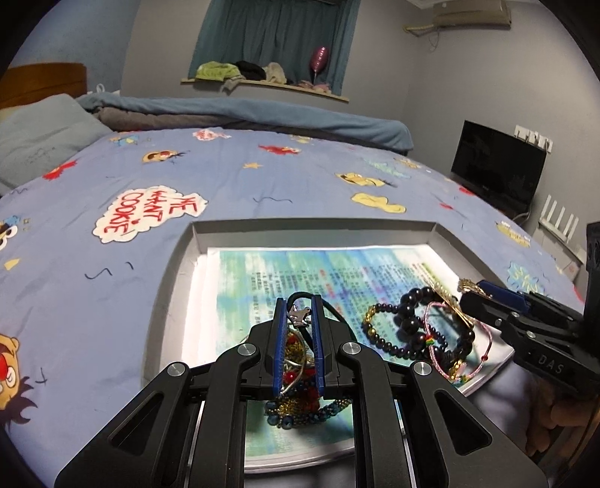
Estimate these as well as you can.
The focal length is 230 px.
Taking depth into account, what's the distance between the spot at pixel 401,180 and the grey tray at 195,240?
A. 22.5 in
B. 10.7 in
A

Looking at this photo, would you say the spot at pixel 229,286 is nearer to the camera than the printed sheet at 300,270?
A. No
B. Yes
B

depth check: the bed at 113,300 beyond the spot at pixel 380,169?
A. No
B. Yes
A

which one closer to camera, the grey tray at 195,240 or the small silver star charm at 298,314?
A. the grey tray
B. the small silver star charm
B

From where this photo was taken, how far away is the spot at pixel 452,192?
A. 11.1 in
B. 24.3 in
B

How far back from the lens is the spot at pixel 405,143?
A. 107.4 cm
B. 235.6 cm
A

